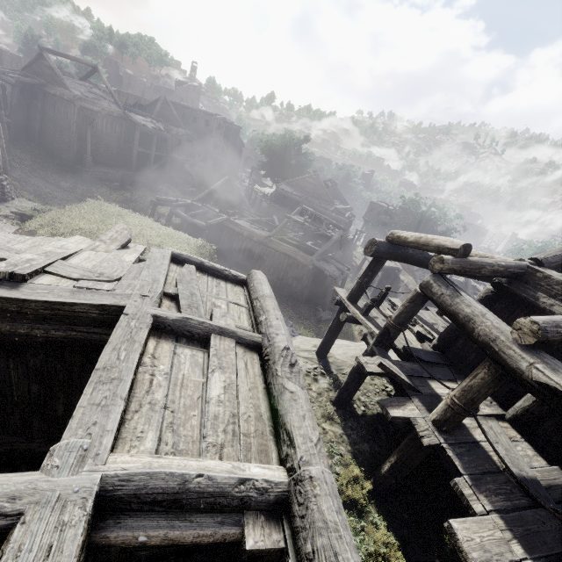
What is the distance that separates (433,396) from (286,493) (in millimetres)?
4642

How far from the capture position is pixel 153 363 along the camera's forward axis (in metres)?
3.52

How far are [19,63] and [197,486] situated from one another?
78911 millimetres

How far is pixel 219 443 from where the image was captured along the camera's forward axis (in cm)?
302

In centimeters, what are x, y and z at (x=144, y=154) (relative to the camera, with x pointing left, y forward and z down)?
(1678, 3453, -1559)

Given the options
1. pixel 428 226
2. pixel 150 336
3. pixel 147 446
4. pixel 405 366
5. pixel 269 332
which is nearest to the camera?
pixel 147 446

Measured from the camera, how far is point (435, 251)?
6648mm

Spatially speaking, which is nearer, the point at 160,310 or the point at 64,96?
the point at 160,310

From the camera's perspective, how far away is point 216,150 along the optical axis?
4403cm

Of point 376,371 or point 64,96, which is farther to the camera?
point 64,96

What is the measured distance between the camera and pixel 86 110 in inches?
1075

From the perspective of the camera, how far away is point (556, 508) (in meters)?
4.30

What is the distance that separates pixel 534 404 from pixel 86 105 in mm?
37351

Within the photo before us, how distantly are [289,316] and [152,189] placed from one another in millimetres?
24570

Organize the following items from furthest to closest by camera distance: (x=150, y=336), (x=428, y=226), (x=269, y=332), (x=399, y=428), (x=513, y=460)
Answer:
1. (x=428, y=226)
2. (x=399, y=428)
3. (x=513, y=460)
4. (x=269, y=332)
5. (x=150, y=336)

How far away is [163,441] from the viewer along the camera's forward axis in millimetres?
2793

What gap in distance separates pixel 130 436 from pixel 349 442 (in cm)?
647

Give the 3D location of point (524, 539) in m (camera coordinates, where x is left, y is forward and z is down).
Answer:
(-3.41, 3.93, 3.62)

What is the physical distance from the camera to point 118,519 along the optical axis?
7.13ft

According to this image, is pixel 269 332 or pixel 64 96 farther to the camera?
pixel 64 96

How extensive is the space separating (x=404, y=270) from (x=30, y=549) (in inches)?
1117

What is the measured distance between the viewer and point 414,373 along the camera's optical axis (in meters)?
6.62

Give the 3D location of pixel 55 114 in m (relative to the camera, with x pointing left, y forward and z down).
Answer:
(21.99, 27.44, -16.25)
